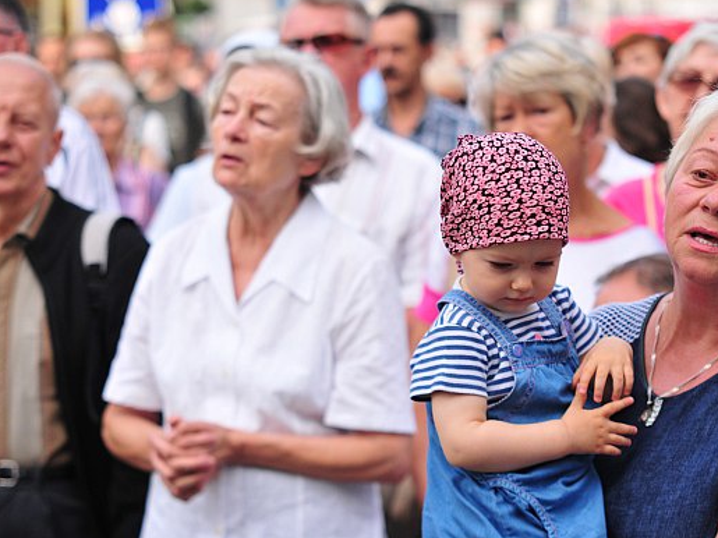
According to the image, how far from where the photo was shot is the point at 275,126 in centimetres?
873

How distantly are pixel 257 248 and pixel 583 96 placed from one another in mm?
1535

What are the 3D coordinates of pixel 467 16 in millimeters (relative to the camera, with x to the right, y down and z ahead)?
(2869, -6676, 73038)

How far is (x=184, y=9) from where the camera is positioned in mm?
61279

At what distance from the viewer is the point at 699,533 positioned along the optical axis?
17.5 ft

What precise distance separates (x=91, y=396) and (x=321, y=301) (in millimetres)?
1141

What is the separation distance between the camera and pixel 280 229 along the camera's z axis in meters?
8.75

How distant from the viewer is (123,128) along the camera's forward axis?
17.8 meters

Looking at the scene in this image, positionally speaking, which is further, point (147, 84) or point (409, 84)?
point (147, 84)

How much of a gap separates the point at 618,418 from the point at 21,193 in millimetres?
4240

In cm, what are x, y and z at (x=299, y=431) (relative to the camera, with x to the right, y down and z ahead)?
(-18, 48, 824)

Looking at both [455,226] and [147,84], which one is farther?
[147,84]

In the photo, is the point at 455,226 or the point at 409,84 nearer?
the point at 455,226

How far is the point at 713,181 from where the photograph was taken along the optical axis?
5663 millimetres

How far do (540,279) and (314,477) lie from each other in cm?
275

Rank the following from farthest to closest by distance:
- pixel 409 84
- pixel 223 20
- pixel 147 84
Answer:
pixel 223 20 → pixel 147 84 → pixel 409 84

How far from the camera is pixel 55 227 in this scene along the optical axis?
371 inches

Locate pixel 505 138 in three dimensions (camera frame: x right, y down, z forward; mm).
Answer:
(300, -267, 5665)

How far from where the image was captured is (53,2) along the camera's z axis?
62537mm

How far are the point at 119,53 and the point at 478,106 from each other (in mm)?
14001

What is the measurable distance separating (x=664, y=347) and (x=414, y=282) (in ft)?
17.8

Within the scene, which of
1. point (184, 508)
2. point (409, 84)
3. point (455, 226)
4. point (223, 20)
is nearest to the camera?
point (455, 226)

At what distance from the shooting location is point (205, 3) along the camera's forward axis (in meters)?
60.7
